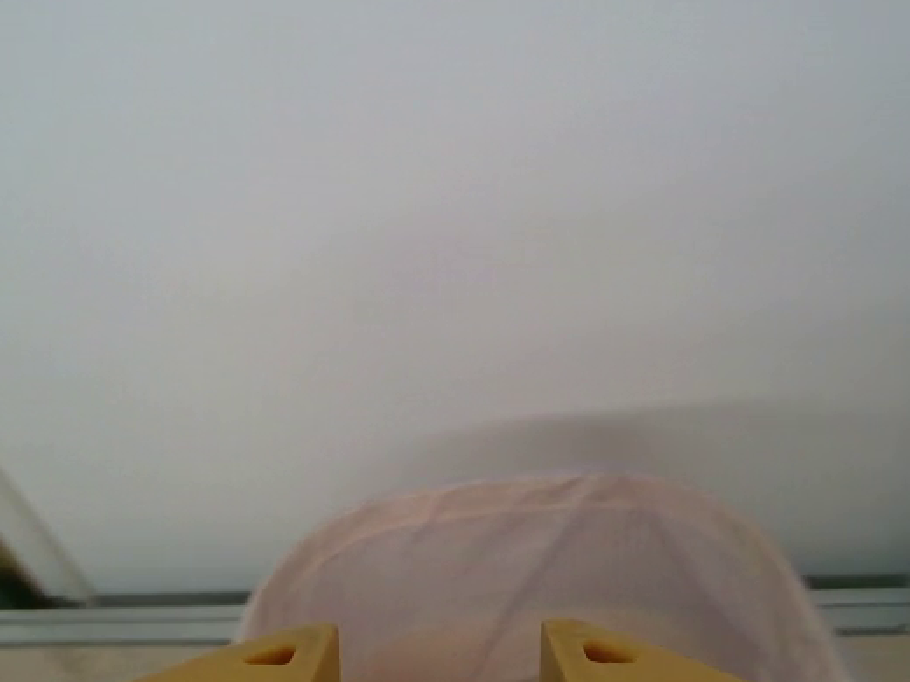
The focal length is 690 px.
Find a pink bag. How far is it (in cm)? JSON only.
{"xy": [438, 583], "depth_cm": 39.4}
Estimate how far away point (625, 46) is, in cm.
40.2
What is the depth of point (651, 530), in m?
0.351
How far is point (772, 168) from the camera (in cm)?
43.7
